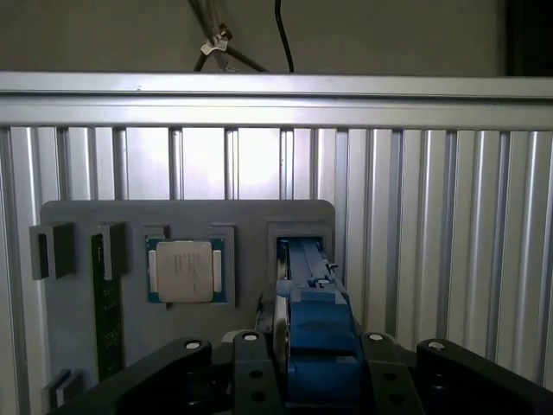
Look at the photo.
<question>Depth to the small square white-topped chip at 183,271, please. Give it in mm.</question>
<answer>224 mm.</answer>
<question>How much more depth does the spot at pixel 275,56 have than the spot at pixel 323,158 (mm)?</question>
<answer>755 mm.</answer>
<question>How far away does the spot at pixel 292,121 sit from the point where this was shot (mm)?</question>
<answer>239 mm.</answer>
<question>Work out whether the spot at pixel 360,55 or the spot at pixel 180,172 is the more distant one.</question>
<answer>The spot at pixel 360,55.</answer>
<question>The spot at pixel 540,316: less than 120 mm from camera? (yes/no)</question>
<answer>No.</answer>
